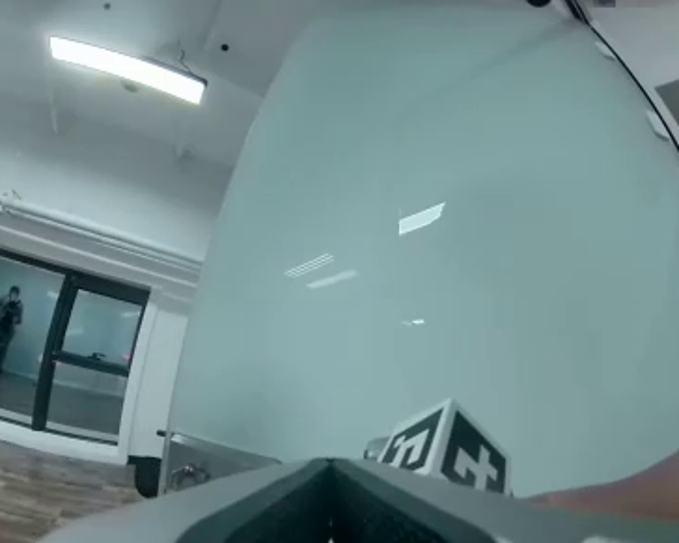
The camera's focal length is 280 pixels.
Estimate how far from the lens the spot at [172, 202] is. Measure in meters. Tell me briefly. I'd say 2.32 m.
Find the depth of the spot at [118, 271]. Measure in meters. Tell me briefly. Roughly 2.00 m.
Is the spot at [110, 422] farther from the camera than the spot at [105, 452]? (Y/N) Y
